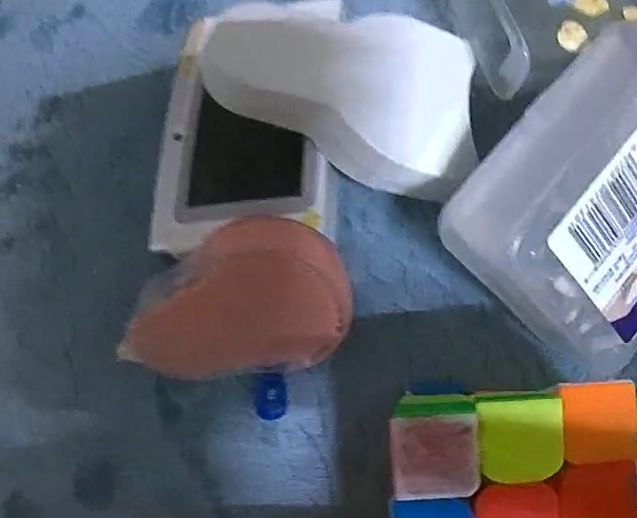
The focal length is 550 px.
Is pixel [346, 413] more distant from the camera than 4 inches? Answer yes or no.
Yes
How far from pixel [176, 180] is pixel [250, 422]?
Around 3 inches.
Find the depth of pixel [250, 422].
Estimated at 7 inches.
